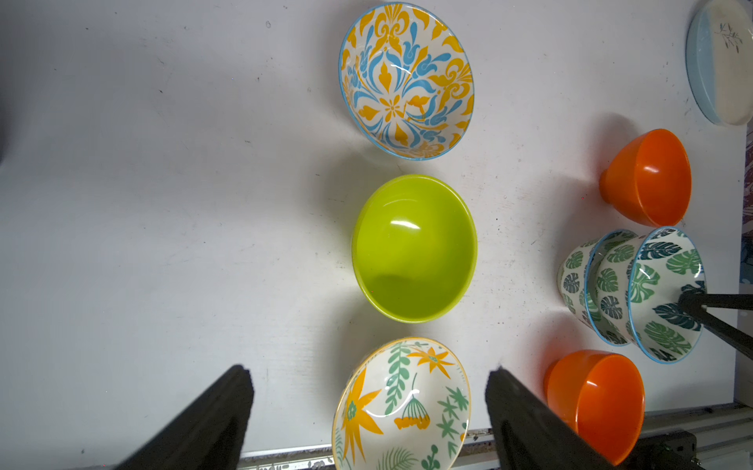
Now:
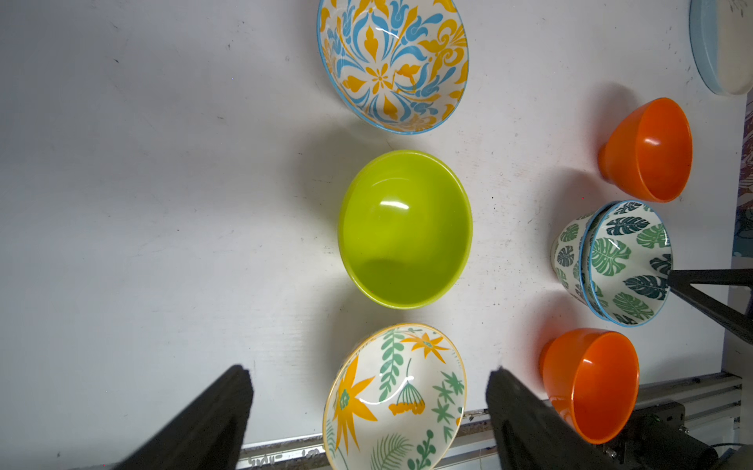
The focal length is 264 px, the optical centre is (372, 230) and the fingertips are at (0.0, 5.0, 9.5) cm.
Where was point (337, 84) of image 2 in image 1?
[354, 112]
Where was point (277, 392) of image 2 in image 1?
[287, 400]
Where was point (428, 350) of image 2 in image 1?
[433, 365]
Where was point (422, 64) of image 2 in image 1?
[431, 95]
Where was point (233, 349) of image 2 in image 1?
[247, 356]
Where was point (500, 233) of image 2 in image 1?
[504, 253]
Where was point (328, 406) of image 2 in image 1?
[337, 416]
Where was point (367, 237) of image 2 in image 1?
[378, 253]
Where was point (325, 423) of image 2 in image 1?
[334, 432]
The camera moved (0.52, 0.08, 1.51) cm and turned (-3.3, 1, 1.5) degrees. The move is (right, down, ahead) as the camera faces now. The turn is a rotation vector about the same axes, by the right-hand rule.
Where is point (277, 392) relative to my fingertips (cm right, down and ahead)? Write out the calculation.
Match in image 1: (287, 400)
Lens distortion: small
Corrected for the turn = (287, 400) rotated by (3.3, -1, -1.5) degrees = (289, 382)
Disparity in x = 289 - 277 = 12 px
Pixels from centre = 289 - 372 = -83 px
Depth = (focal length · move right - pixels from centre · move ahead) / disparity = (264 · 0.52 - (-83) · 1.51) / 12 = (137.28 - (-125.33)) / 12 = 262.61 / 12 = 21.9 cm
Right of the camera ≈ -7.9 cm
Down from the camera ≈ 12.7 cm
Offset = (right, down, depth) - fingertips = (-7.9, 12.7, 21.9) - (0.0, 5.0, 9.5) = (-7.9, 7.7, 12.4) cm
Between the fingers? no
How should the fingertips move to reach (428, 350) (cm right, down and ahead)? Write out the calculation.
Match in image 1: (433, 365)
Lens distortion: small
Corrected for the turn = (433, 365) rotated by (3.3, -1, -1.5) degrees = (430, 344)
Disparity in y = 344 - 350 = -6 px, too small to triangulate
Depth by eye ≈ 24.0 cm
Right of the camera ≈ 5.1 cm
Down from the camera ≈ 10.3 cm
Offset = (right, down, depth) - fingertips = (5.1, 10.3, 24.0) - (0.0, 5.0, 9.5) = (5.1, 5.3, 14.5) cm
Between the fingers? no
